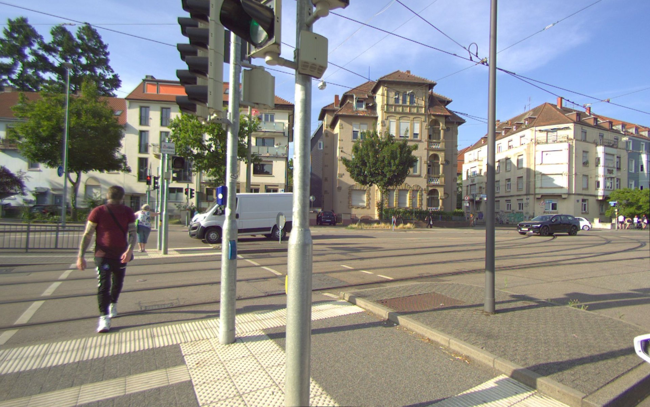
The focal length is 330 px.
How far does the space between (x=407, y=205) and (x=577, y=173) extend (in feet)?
95.8

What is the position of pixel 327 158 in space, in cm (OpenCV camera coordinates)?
(-6, -602, 4446)

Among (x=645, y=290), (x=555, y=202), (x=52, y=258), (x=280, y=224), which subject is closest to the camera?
(x=645, y=290)

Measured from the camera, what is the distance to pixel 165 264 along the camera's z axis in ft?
26.8

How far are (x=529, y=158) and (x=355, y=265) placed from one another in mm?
51880

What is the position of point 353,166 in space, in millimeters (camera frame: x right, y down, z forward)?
(2390, -3486, 30554)

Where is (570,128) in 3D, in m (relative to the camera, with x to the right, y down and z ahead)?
(34.94, -10.77, 47.96)

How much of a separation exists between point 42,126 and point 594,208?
6640cm

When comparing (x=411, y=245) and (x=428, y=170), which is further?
(x=428, y=170)

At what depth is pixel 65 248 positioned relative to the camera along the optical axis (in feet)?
35.6

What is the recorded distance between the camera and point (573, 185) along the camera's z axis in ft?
158

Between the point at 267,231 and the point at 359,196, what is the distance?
25.3m

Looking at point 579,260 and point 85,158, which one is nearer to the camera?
point 579,260

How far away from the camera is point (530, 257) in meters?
10.6

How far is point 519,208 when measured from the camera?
171 feet

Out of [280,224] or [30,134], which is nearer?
[280,224]

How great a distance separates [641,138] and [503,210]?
26478 millimetres

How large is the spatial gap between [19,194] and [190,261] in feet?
131

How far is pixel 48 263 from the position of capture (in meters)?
7.97

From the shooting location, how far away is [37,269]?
7350mm

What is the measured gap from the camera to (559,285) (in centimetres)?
663

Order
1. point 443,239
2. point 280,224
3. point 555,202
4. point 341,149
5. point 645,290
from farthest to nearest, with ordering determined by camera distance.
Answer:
point 555,202
point 341,149
point 443,239
point 280,224
point 645,290

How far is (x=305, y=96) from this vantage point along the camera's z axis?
2.08m
